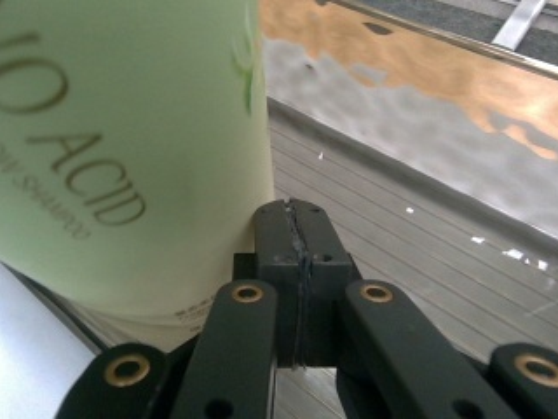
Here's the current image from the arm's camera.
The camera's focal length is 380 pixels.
**Question:** What's the distance between the spot at pixel [313, 56] and the spot at pixel [286, 102], in centimeters? Roughly is fine.
**Answer:** 4 centimeters

**Question:** What depth would a depth sensor at the camera report for the spot at pixel [313, 56], in centimeters? Roughly is fine.
**Answer:** 19 centimeters

**Question:** Checking: how far is the spot at pixel [412, 199] from my camera right now, in centimeters? Roughly is fine.
**Answer:** 19 centimeters

